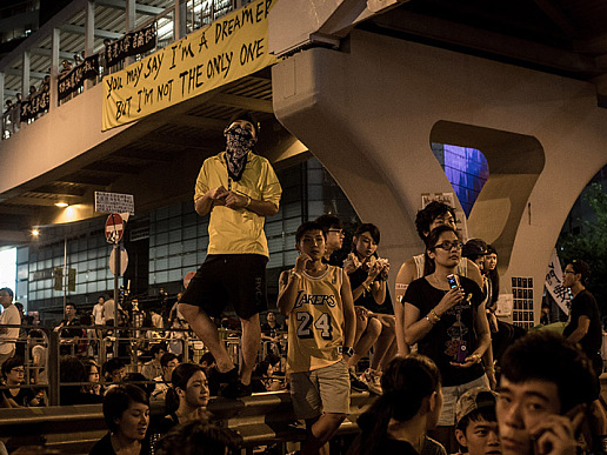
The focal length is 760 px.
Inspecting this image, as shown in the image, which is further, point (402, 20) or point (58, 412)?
point (402, 20)

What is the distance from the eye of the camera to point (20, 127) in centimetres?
2361

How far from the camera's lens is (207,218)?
39.7 m

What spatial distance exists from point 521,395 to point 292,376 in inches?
169

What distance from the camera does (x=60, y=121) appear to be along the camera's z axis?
19.9 m

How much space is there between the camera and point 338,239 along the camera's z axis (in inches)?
278

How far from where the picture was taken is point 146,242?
46.3 meters

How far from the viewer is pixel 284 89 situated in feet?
37.5

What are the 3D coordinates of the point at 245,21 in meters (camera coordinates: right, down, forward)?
(-0.97, -3.43, 12.67)

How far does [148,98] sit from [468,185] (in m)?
29.2

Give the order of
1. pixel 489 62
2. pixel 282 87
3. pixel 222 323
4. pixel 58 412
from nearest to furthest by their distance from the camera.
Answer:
1. pixel 58 412
2. pixel 282 87
3. pixel 489 62
4. pixel 222 323

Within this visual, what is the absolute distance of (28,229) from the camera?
102 feet

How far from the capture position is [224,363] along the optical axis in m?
6.21

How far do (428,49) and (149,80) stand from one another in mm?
5491

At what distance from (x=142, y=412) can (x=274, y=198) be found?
8.19 ft

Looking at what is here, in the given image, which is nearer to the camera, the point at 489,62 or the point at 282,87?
the point at 282,87

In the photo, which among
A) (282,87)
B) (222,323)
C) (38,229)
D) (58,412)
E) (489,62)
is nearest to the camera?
(58,412)

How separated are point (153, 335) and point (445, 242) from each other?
1313cm

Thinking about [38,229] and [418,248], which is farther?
[38,229]

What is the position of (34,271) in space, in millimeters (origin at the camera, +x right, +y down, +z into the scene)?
(-20116, 3258, 56670)

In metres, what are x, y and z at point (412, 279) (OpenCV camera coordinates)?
(0.84, 0.40, 5.93)

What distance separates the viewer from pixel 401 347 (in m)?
5.39

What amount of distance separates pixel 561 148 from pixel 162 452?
43.6 feet
